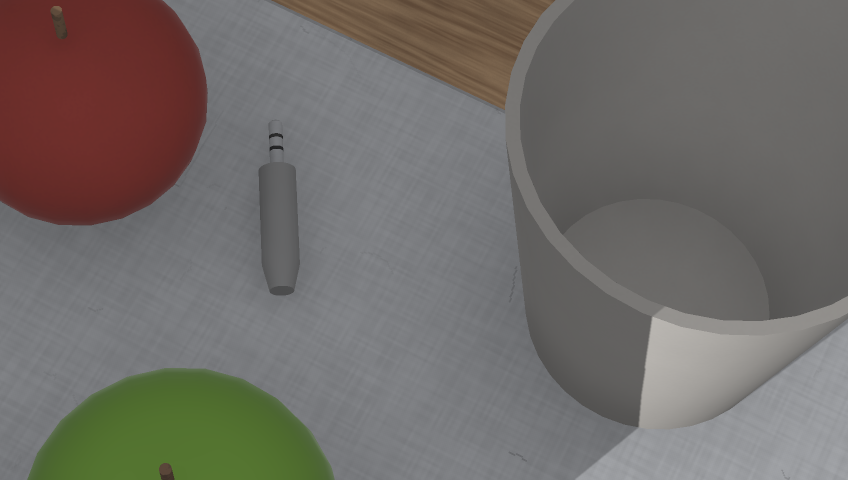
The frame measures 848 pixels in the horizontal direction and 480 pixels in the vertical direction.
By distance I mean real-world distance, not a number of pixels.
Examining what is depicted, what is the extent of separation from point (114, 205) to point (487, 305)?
95mm

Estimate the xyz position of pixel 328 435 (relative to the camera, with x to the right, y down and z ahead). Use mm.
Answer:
(-23, 47, 435)

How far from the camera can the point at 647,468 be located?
435mm

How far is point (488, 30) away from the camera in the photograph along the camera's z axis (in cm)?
122.3

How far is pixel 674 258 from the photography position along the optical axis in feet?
1.491

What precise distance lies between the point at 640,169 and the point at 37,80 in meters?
0.148

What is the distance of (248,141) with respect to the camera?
1.533ft

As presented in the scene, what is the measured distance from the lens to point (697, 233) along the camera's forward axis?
18.03 inches

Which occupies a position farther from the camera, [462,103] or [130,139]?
[462,103]

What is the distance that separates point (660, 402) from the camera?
0.411 m

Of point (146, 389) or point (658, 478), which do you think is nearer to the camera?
point (146, 389)

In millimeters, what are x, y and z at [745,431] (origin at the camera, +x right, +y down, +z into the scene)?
(78, 47, 440)

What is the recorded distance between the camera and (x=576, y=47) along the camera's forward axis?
39.4 cm

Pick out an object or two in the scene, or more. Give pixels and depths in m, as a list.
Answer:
- plug (279, 217): 0.448 m

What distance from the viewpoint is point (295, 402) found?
0.438 m

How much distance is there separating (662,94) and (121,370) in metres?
0.146

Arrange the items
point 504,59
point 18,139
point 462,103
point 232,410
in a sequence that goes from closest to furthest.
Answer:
1. point 232,410
2. point 18,139
3. point 462,103
4. point 504,59

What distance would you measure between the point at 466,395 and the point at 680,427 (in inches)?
2.07
